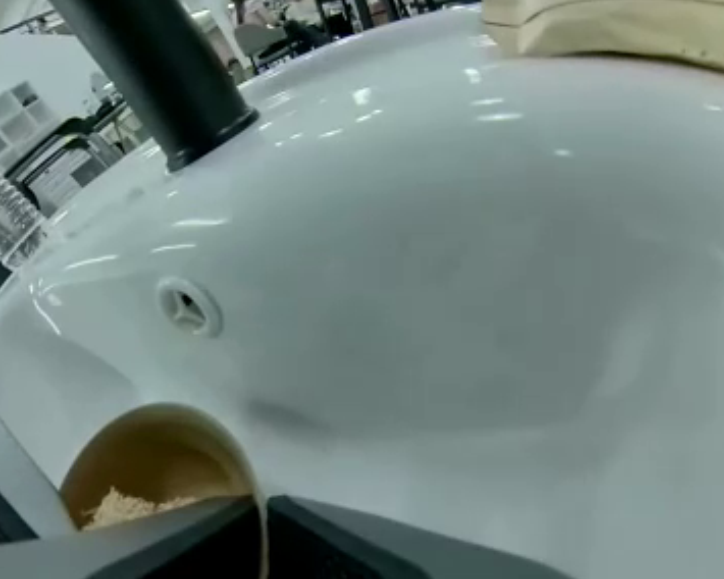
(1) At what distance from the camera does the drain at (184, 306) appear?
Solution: 10.4 centimeters
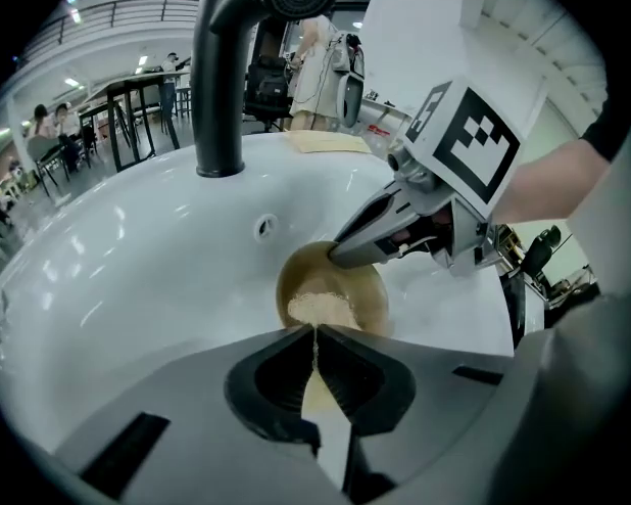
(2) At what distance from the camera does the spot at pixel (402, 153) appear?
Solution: 11.1 centimeters
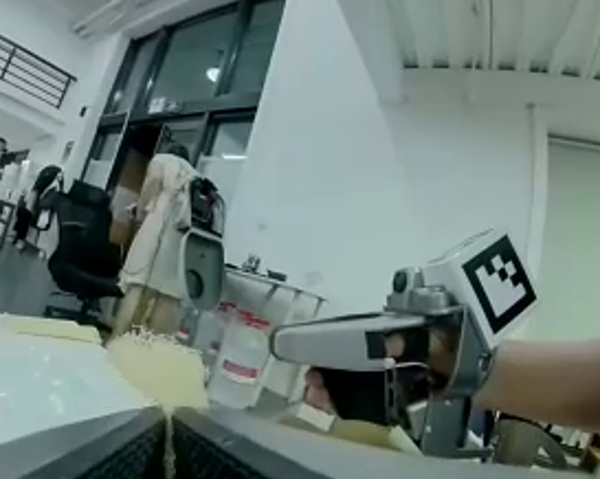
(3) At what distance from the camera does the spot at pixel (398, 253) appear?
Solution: 253.6 centimeters
